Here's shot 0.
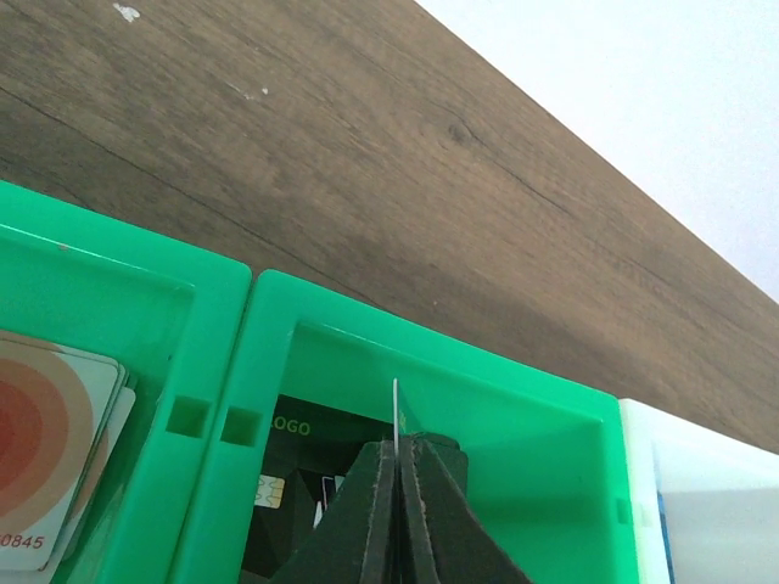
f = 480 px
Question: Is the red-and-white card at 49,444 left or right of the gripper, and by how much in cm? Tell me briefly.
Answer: 9.5 cm left, roughly.

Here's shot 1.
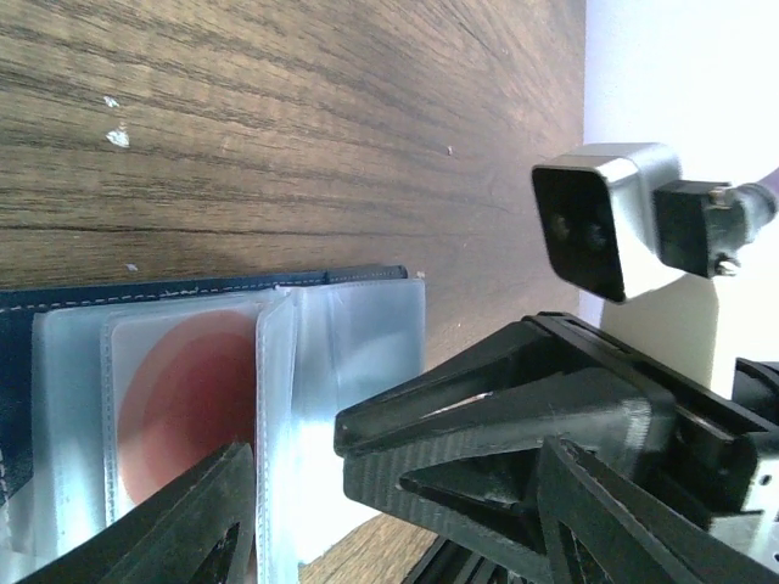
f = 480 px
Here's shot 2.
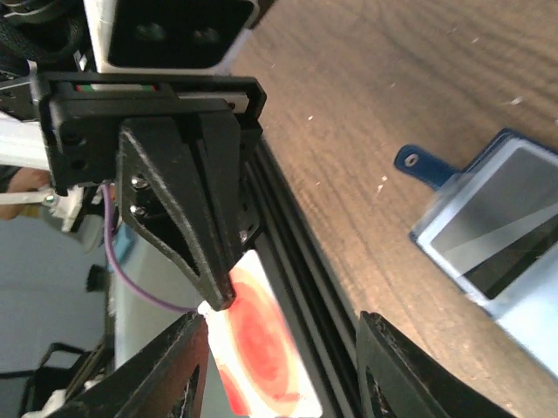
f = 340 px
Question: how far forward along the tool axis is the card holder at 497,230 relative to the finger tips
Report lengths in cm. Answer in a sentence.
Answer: The card holder at 497,230 is 11.8 cm ahead.

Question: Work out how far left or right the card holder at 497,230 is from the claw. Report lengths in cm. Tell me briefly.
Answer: Probably 13.6 cm right.

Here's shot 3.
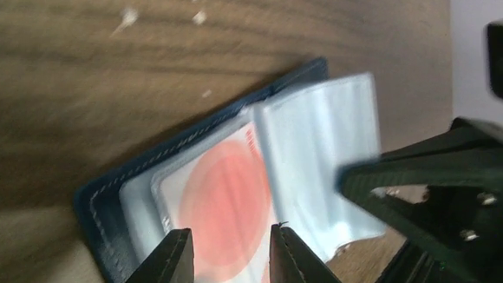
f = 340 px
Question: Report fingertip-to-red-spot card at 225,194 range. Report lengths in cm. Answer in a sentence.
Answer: I'd put it at 3.7 cm.

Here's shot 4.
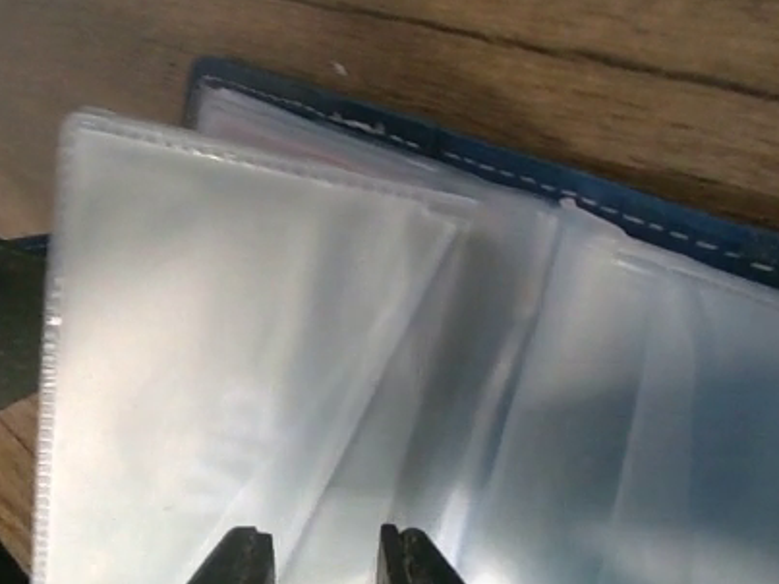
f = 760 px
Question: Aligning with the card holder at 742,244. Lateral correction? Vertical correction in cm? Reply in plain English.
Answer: Needs 4.5 cm right and 4.3 cm up to point at the card holder at 742,244.

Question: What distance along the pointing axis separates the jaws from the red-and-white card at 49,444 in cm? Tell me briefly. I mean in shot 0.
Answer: The red-and-white card at 49,444: 2.8 cm.

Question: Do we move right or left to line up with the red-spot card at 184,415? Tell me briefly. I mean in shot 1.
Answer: Should be left.

